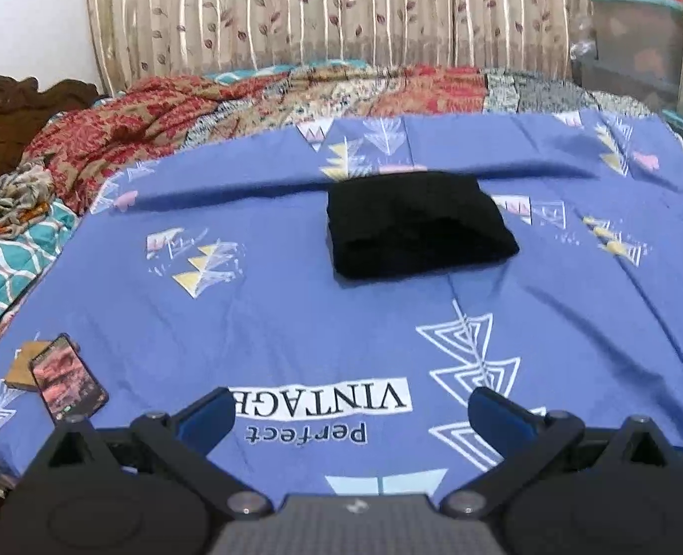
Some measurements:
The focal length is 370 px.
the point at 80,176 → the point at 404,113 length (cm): 78
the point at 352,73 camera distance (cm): 102
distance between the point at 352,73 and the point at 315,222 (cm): 71
